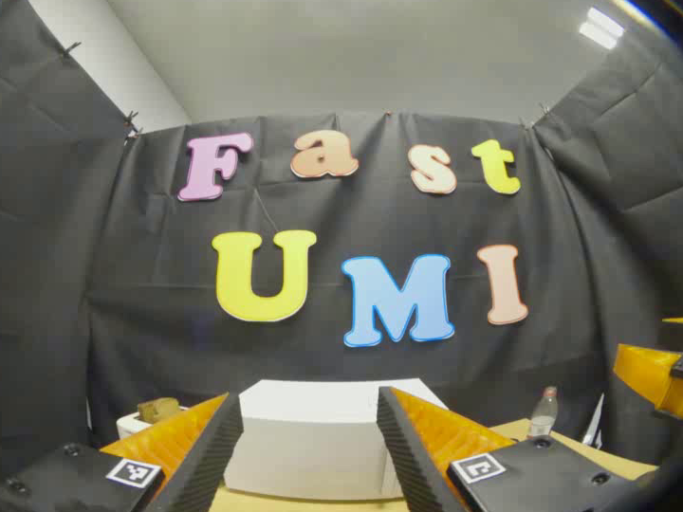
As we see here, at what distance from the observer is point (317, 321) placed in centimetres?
91.2

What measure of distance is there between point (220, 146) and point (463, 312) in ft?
3.96

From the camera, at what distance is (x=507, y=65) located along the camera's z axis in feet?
5.89

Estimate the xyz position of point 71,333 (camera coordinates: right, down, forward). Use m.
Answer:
(-0.877, 0.294, 0.670)

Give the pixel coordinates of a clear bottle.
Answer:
[543, 413]

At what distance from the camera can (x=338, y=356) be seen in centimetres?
88.1

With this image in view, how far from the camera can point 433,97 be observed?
2.39 metres

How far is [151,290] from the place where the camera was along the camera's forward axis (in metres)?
0.87

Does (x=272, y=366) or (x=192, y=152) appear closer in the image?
(x=272, y=366)

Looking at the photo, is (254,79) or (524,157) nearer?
(524,157)

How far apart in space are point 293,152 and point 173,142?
571 mm

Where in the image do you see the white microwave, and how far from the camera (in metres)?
(315, 442), 0.440 metres

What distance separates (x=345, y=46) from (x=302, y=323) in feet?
8.12

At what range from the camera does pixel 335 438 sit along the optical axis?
44.1 cm

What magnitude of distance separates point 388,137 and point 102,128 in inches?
50.10

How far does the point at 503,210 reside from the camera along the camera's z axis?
3.651 feet

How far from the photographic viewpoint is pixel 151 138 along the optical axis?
1.14 metres

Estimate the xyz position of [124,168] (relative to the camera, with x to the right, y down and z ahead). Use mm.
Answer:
(-931, -447, 1023)

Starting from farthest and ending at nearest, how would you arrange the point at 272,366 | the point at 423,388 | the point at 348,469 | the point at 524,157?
the point at 524,157 → the point at 272,366 → the point at 423,388 → the point at 348,469
